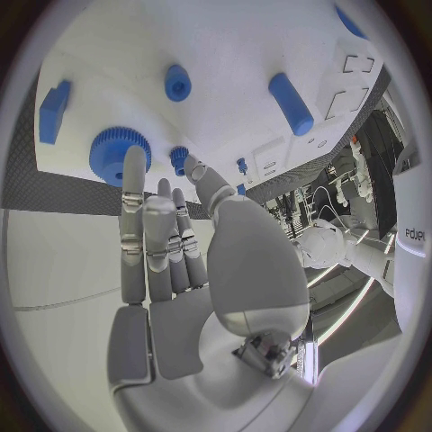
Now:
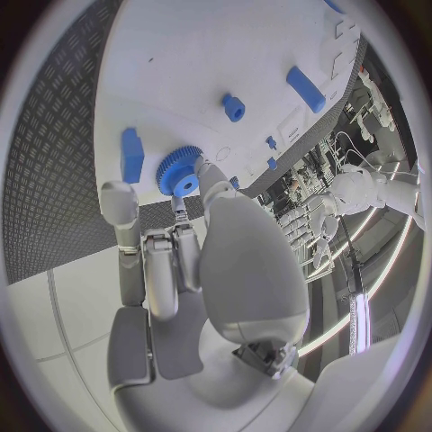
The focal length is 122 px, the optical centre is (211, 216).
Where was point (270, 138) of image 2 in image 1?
[242, 160]
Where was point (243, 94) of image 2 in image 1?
[207, 81]
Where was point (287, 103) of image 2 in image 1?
[269, 126]
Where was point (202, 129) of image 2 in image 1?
[151, 111]
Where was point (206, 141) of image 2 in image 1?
[157, 130]
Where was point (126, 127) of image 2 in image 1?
[66, 80]
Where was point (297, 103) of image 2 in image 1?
[281, 133]
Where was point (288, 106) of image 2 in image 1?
[269, 131]
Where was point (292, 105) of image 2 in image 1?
[274, 132]
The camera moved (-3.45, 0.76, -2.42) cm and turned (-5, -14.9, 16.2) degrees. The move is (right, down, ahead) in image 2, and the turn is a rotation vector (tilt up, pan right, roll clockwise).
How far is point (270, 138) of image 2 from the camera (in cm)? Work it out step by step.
Same point in image 1: (242, 160)
Lens distortion: too large to triangulate
Depth by eye ≈ 18.0 cm
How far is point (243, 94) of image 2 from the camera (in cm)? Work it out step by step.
Same point in image 1: (207, 81)
Lens distortion: too large to triangulate
Depth by eye ≈ 8.0 cm
